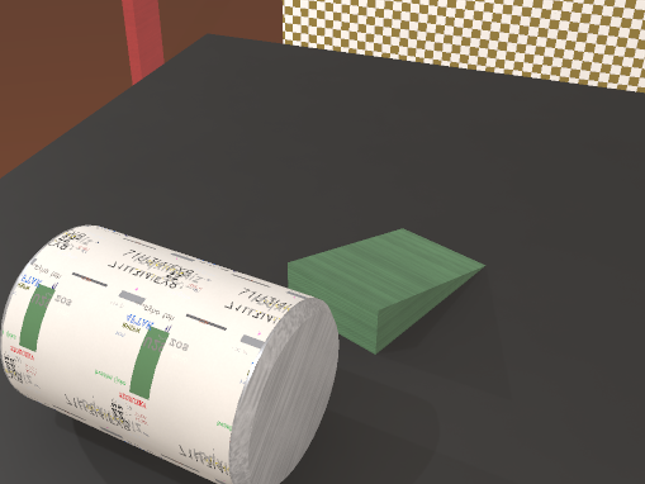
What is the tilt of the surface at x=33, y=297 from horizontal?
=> 40 deg
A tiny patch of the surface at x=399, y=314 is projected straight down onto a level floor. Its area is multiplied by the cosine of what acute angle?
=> 90 deg
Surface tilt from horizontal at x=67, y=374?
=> 76 deg
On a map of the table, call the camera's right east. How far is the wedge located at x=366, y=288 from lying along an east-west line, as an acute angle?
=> 49 deg
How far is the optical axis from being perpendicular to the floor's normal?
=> 34 deg
